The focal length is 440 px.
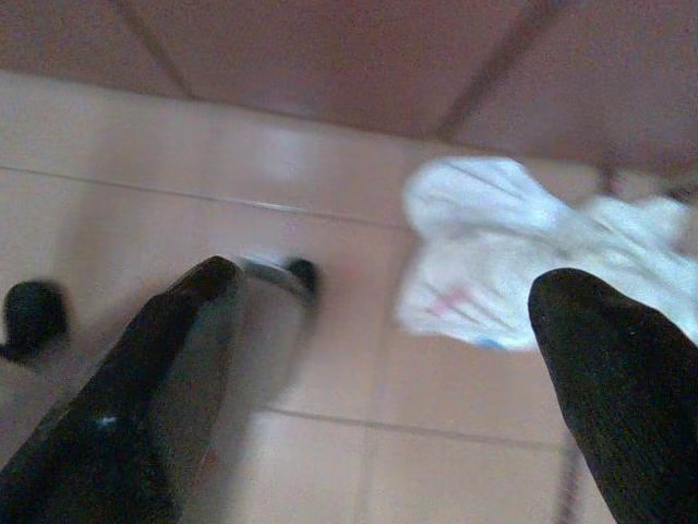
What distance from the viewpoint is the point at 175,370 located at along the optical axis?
65 mm

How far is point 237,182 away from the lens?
65.6 centimetres

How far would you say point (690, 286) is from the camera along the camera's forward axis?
0.63 m

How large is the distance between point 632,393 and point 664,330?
1.1cm

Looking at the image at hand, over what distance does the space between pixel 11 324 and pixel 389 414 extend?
1.784 feet

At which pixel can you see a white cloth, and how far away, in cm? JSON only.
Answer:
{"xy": [491, 240], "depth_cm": 61.7}

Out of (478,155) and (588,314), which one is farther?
(478,155)

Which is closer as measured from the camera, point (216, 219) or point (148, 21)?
point (148, 21)

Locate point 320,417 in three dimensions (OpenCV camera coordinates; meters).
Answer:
(-0.041, 0.239, 0.645)

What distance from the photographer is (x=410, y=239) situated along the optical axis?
0.65 meters

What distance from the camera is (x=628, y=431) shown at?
67 mm

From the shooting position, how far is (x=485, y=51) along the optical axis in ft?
1.35

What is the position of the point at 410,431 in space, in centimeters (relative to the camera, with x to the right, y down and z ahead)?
(9.2, 26.1, 64.8)

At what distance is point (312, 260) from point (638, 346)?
591 millimetres

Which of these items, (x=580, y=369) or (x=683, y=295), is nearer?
(x=580, y=369)

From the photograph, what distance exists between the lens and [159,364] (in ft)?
0.21

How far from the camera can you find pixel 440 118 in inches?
22.53

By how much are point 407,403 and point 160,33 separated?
22.29 inches
